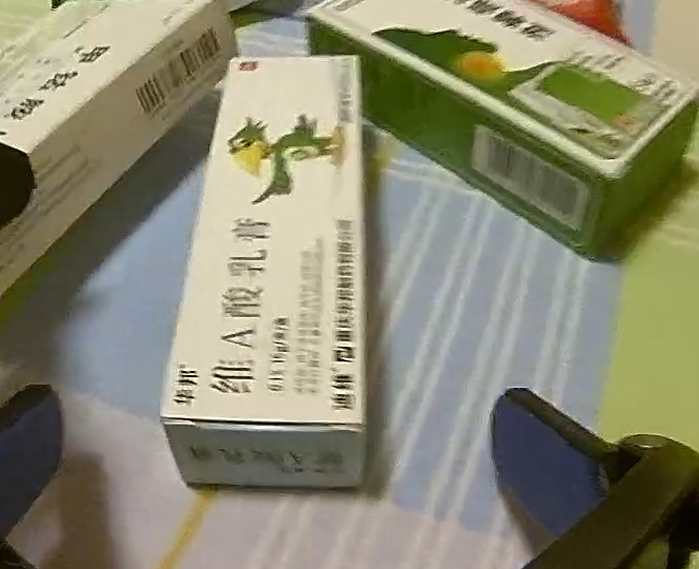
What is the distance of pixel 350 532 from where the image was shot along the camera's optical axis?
0.159 m

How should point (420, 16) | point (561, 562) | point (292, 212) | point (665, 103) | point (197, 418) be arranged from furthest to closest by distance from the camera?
point (420, 16) > point (665, 103) > point (292, 212) > point (197, 418) > point (561, 562)

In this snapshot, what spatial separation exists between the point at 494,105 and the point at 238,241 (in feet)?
0.260

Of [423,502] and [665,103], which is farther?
[665,103]

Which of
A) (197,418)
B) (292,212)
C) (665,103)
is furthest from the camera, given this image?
(665,103)

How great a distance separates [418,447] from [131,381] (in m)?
0.069

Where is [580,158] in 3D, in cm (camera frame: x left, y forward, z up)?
(-5.8, 19.1, 3.1)

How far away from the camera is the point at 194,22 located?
0.212 metres

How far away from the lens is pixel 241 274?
16.8cm

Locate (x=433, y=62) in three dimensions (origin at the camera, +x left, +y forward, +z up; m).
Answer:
(-0.024, 0.217, 0.062)

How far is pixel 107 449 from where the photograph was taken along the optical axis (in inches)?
6.72

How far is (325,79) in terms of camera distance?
21.6 cm

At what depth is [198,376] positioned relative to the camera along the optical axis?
15.2cm

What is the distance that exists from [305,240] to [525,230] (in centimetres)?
7.1

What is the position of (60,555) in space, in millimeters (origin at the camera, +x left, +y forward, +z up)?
(60, 153, -59)

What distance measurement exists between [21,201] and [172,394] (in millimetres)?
51

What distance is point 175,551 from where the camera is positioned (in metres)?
0.155

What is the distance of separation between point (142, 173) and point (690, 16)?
0.222 meters

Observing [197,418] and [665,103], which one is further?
[665,103]

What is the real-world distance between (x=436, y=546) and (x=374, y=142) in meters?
0.127

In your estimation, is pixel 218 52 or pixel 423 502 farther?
pixel 218 52

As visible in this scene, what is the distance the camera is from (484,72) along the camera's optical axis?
0.214 meters

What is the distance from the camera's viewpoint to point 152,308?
198 millimetres
